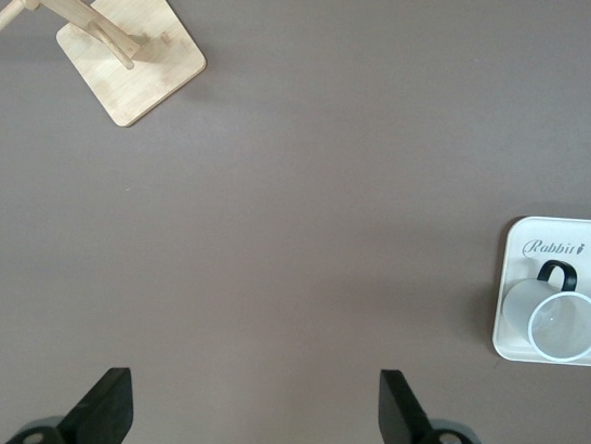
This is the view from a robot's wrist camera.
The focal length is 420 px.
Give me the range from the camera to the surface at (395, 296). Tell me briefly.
Roughly 64.2cm from the viewpoint.
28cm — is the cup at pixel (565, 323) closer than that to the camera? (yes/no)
No
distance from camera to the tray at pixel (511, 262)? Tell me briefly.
Approximately 62.9cm.
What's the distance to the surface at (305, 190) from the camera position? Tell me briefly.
Roughly 62.4cm from the viewpoint.
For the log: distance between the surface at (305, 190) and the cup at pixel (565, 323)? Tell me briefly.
Roughly 41.6cm in a straight line.
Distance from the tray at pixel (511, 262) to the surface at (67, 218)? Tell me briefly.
I'd say 67.7cm.
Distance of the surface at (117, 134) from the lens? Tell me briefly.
Around 61.9cm.
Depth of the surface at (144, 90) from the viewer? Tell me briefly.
About 60.2cm.
